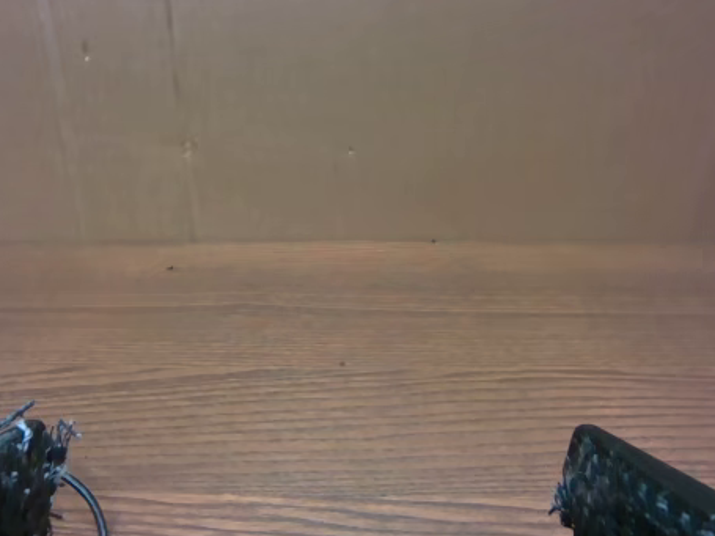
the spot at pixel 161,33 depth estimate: 53.2 cm
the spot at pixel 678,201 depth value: 63.5 cm
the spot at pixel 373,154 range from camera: 59.7 cm
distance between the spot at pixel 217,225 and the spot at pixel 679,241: 56.5 cm
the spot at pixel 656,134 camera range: 59.9 cm
